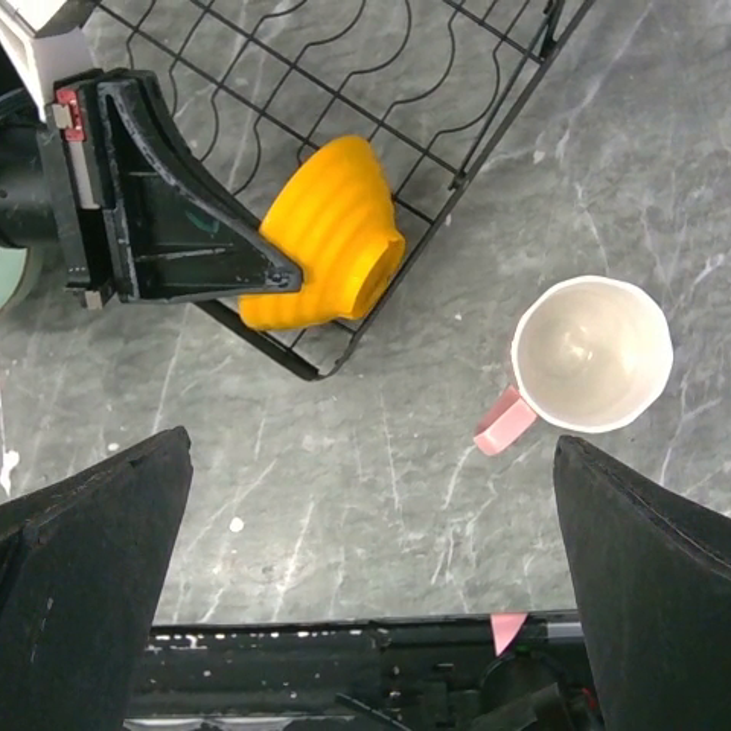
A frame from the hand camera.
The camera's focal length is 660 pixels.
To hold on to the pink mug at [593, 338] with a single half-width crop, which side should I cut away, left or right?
left
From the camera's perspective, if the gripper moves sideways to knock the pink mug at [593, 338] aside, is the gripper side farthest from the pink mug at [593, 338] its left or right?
left
